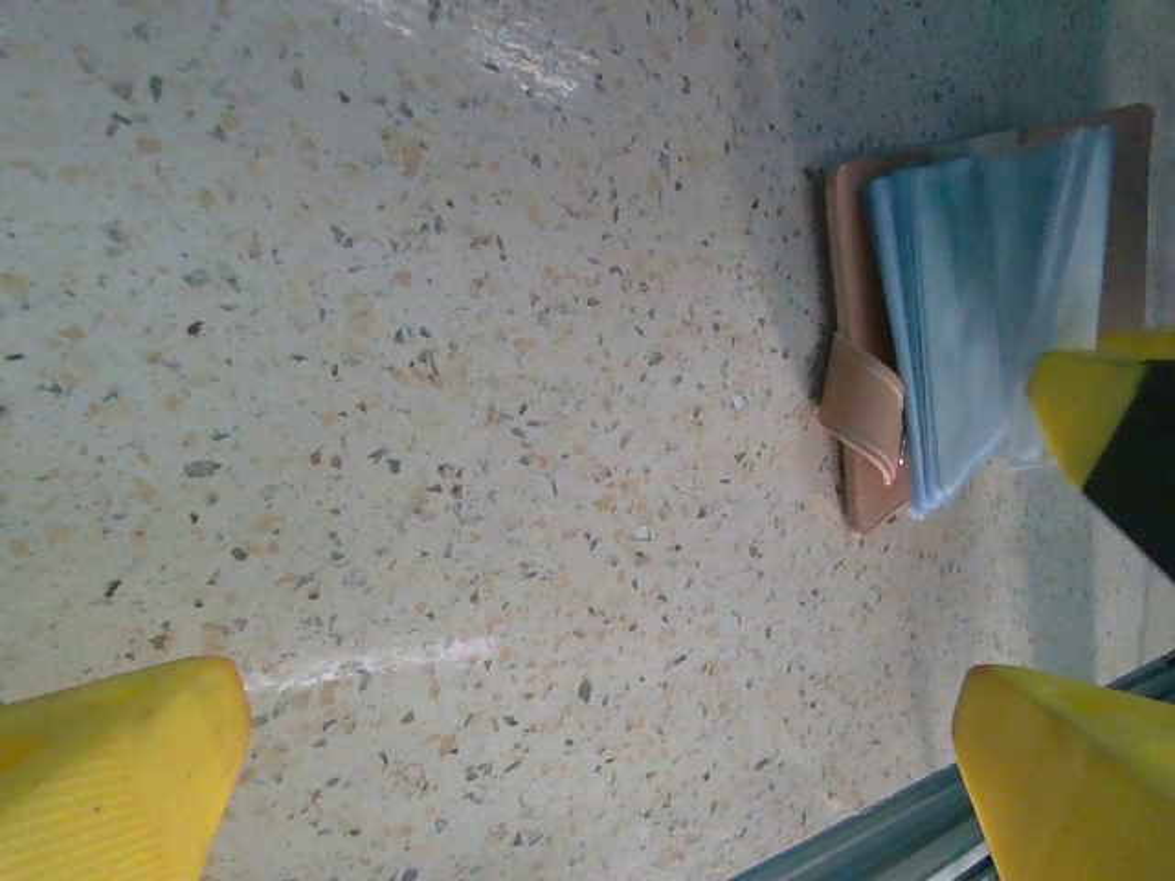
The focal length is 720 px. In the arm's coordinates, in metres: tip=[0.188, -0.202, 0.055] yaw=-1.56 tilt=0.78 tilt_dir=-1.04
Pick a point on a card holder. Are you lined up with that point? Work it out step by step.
Card holder: at (878, 395)
Going straight down, the gripper lands at: (432, 607)
Error right in the picture: about 0.120 m
Error up in the picture: about 0.035 m
Picture right, in the arm's axes = (cos(yaw), sin(yaw)) = (cos(-1.56), sin(-1.56)) = (0.011, -1.000)
Picture up, in the arm's axes = (-sin(yaw), cos(yaw)) = (1.000, 0.011)
Move = error right * picture right + error up * picture up = 0.120 * (0.011, -1.000) + 0.035 * (1.000, 0.011) = (0.036, -0.120) m
Target = tip + move = (0.188, -0.202) + (0.036, -0.120) = (0.224, -0.322) m
Length of the move = sqrt(0.036^2 + (-0.120)^2) = 0.125 m
Lined up (within 0.02 m)? 0.125 >= 0.02, so no
